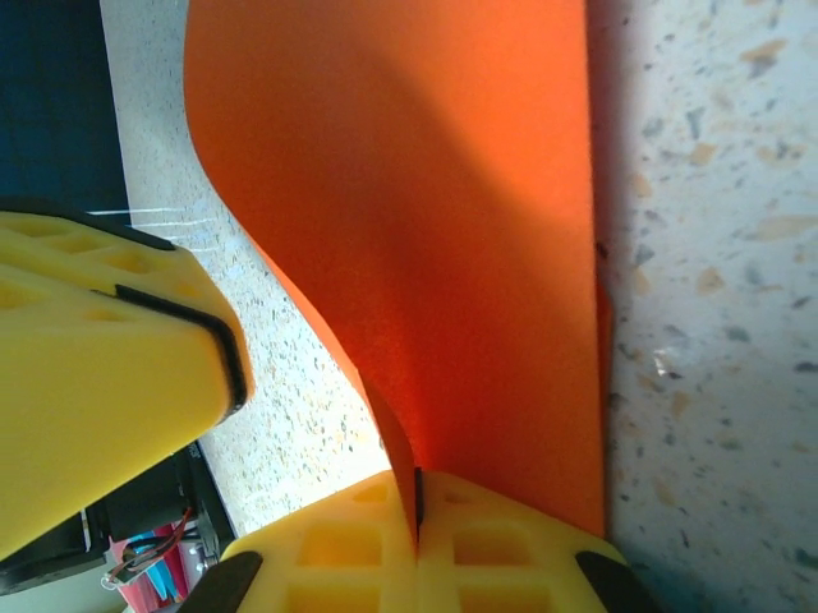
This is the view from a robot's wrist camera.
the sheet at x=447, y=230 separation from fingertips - 5.0 cm
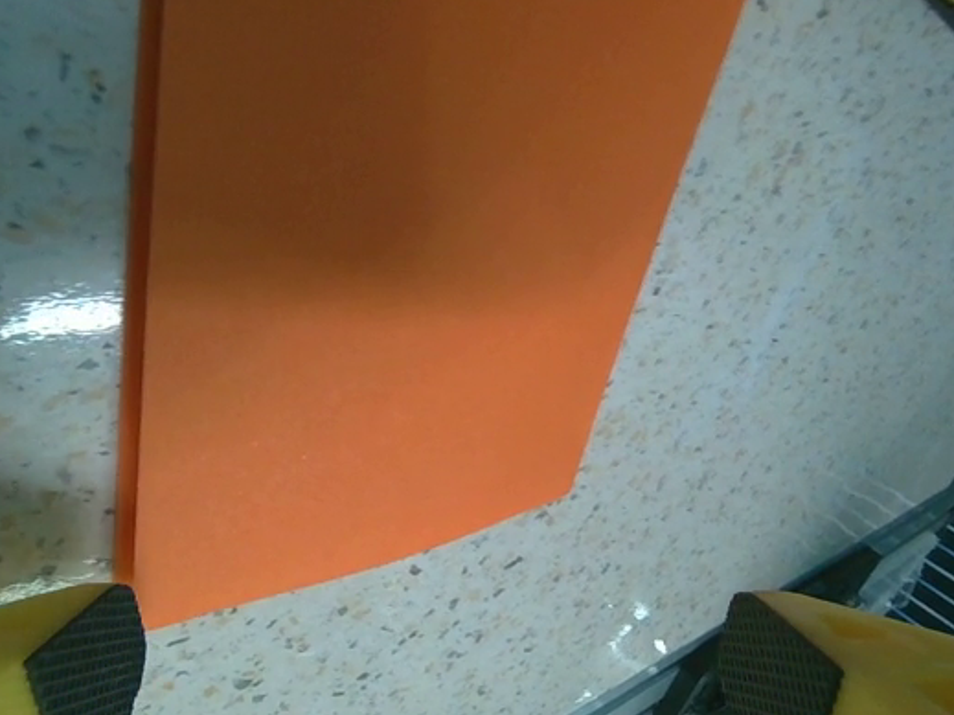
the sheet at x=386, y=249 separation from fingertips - 5.0 cm
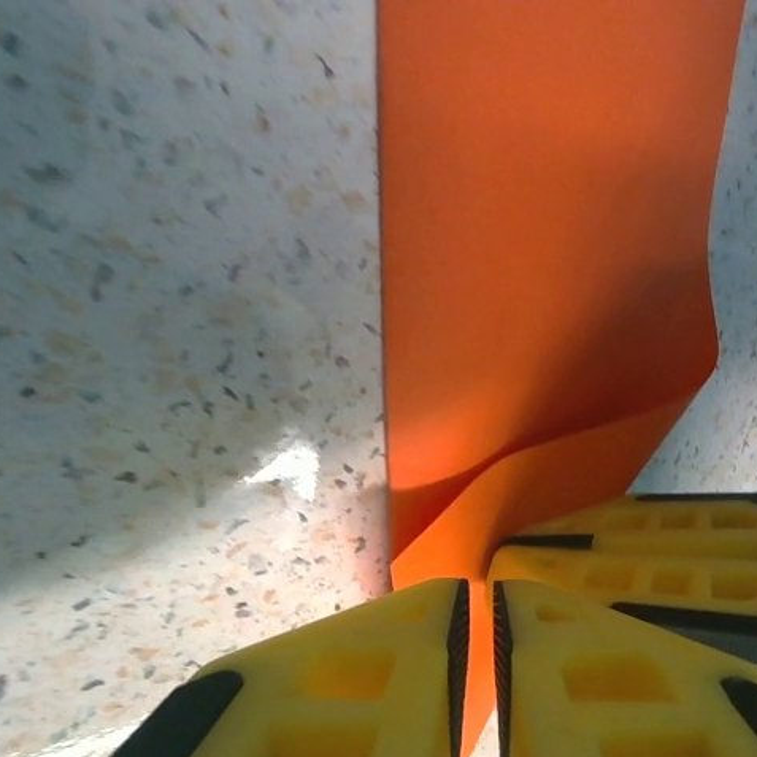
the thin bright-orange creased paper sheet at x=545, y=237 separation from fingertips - 7.2 cm
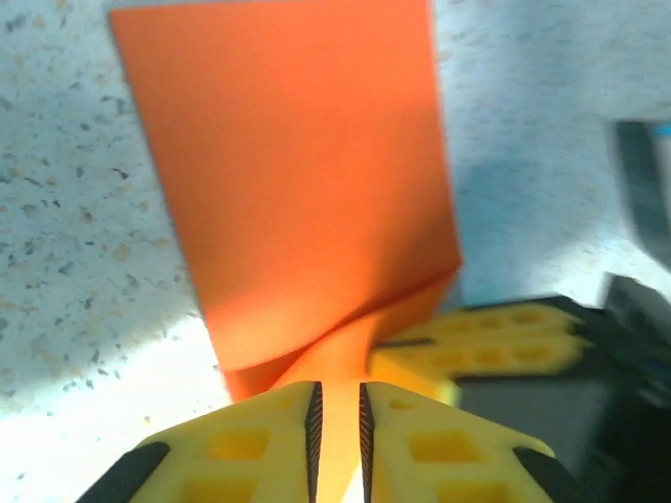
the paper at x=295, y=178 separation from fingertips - 6.3 cm
